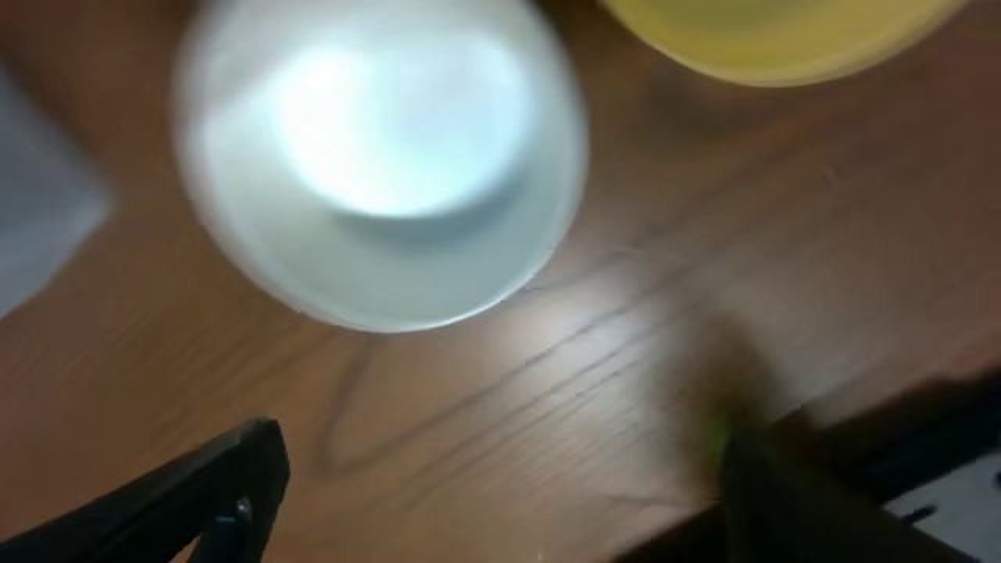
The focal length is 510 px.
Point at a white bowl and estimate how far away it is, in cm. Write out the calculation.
Location: (394, 266)
Edges: (182, 165), (585, 165)
Apparent size = 585 - 182 = 403 px
Physical size ≈ 16.5 cm
Distance = focal length × physical size / apparent size = 510 × 16.5 / 403 = 20.9 cm
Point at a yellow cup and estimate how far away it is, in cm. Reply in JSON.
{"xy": [753, 41], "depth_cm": 17.8}
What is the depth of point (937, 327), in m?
0.215
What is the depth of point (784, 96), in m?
0.184
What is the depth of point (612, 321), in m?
0.223
